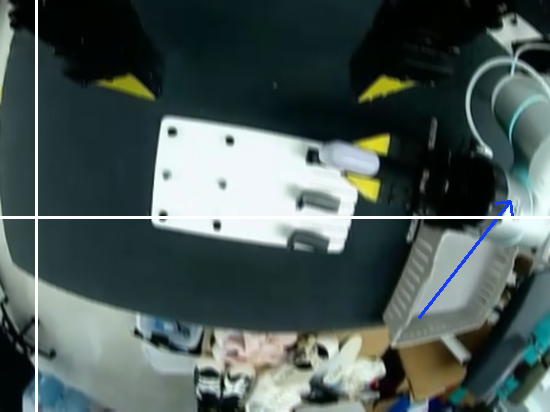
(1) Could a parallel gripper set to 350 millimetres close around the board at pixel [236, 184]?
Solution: yes
